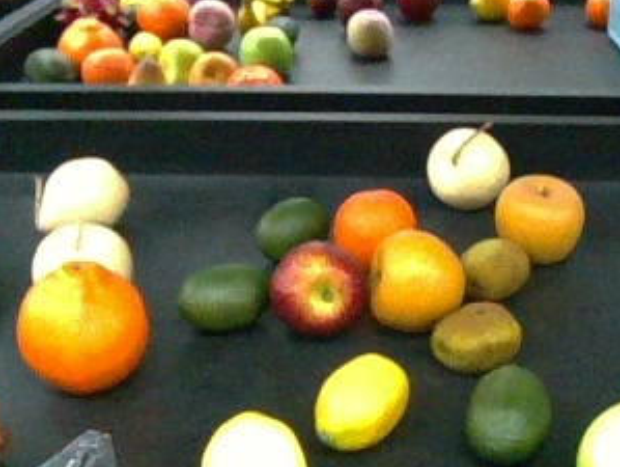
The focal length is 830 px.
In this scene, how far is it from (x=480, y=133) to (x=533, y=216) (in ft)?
0.581

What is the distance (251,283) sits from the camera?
734 millimetres

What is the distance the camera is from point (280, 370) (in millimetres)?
676

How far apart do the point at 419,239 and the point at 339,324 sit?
103mm

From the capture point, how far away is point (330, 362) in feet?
2.235

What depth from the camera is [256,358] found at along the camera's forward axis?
69.3cm

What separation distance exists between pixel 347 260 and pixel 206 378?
0.161m

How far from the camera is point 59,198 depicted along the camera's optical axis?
0.876 metres

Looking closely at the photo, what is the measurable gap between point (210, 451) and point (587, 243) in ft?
1.608

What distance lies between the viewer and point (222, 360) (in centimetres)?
69.3

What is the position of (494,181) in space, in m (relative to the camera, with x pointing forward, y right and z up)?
(0.912, 0.206, 0.057)

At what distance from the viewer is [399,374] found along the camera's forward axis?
612 mm

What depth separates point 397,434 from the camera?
0.597m

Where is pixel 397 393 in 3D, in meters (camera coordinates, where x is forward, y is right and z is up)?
(0.598, 0.064, -0.117)

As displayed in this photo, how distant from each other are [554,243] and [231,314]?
12.63 inches

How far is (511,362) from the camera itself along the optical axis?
0.674 metres

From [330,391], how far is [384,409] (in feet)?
0.136

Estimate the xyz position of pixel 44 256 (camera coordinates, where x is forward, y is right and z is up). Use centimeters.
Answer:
(75.0, -23.3, -2.1)

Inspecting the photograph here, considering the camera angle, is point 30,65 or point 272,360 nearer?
point 272,360
